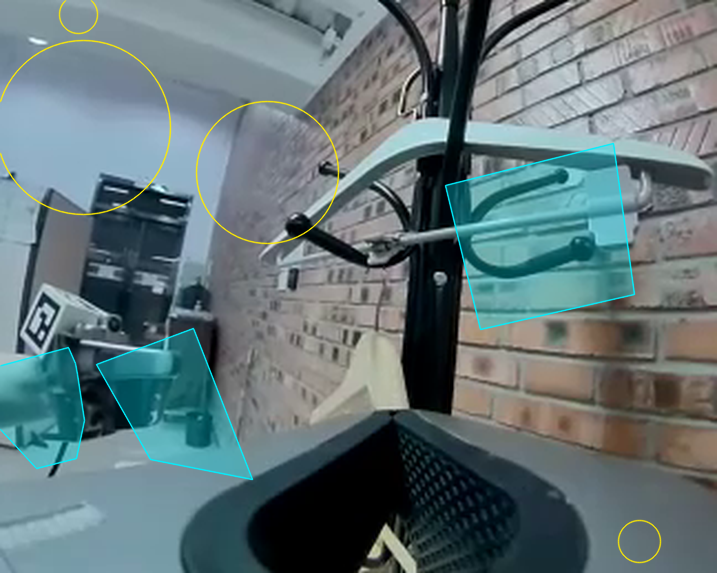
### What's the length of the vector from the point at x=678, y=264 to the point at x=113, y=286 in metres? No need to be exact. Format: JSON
{"answer_m": 4.8}

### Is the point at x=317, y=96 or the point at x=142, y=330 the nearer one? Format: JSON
{"answer": "point at x=317, y=96"}

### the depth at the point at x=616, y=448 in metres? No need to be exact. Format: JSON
{"answer_m": 0.3}

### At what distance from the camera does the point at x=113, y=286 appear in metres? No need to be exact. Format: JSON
{"answer_m": 3.7}

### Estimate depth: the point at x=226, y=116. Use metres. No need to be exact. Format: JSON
{"answer_m": 4.0}

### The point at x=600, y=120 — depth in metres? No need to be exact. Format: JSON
{"answer_m": 0.4}

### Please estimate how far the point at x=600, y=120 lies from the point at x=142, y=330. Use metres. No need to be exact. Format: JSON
{"answer_m": 4.8}

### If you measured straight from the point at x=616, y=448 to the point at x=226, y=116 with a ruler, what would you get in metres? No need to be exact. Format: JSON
{"answer_m": 4.9}

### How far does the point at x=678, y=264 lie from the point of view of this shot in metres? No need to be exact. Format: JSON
{"answer_m": 0.3}

